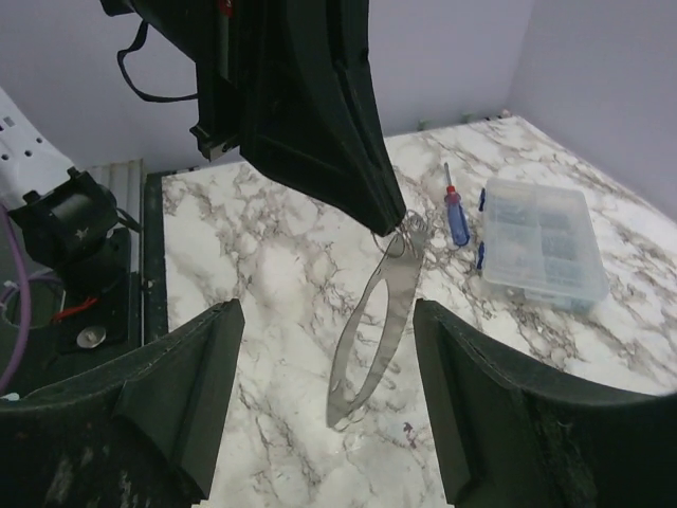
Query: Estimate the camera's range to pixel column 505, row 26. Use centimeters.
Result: 77.6 centimeters
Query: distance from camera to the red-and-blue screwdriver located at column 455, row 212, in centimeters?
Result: 59.4 centimeters
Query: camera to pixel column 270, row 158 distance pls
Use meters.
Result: 0.211 meters
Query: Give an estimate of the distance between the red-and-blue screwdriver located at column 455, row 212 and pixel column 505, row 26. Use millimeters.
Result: 438 millimeters
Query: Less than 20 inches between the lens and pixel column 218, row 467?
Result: yep
